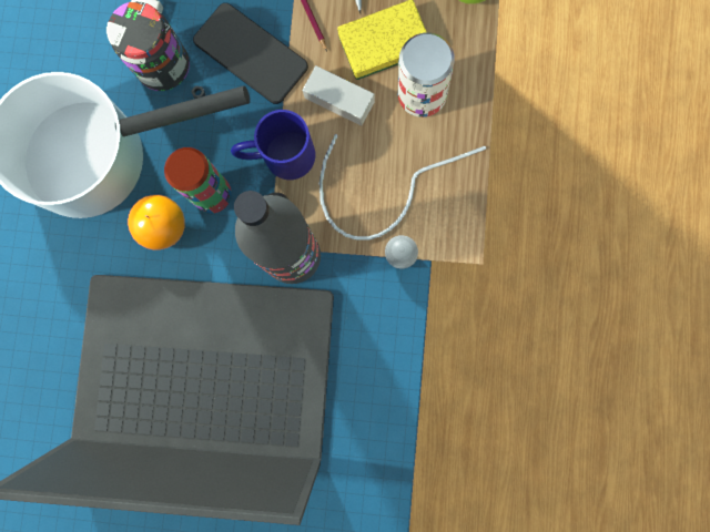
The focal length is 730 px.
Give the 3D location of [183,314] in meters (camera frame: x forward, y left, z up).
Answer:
(0.953, 0.224, -0.063)

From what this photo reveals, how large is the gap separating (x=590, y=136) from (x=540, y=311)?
476mm

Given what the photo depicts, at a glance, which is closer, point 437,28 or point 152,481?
point 152,481

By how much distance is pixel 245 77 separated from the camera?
99.6cm

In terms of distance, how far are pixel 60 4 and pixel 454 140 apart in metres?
0.588

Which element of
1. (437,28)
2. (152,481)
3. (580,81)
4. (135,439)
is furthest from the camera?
(580,81)

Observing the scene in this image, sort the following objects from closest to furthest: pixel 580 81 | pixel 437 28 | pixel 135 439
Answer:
pixel 135 439 → pixel 437 28 → pixel 580 81

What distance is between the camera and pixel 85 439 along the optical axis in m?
0.936

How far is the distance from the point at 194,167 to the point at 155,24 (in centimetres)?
19.6

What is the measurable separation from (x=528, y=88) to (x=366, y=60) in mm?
1058

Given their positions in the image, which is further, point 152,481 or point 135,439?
point 135,439

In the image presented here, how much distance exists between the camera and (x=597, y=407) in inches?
70.79

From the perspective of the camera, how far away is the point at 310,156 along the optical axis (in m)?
0.943

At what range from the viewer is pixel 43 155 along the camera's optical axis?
3.278 ft

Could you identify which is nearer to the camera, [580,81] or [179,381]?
[179,381]

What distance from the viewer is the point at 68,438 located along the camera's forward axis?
0.950 meters

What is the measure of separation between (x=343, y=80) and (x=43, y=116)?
415mm

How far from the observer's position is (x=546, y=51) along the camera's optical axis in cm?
192.7

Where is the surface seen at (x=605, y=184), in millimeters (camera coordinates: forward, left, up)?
(1872, -641, 209)

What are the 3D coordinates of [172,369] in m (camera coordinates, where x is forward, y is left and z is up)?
(0.944, 0.236, -0.134)

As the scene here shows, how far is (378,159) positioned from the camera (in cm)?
98.1

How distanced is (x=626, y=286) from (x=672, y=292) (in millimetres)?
115

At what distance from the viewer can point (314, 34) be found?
1.009 m
